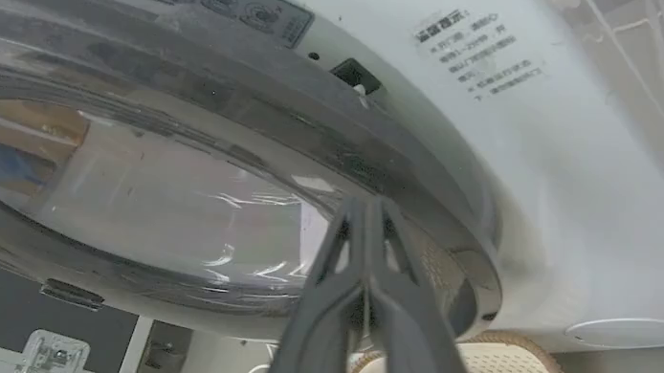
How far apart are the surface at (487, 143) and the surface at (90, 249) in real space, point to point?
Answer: ~0.411 m.
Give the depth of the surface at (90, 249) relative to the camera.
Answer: ~0.471 m.
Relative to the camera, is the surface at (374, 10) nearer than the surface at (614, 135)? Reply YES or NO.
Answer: YES.
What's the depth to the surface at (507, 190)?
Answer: ~0.241 m.
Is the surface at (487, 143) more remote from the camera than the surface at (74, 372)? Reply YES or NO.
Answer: NO.
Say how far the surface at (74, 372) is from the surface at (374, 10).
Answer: ~1.143 m.
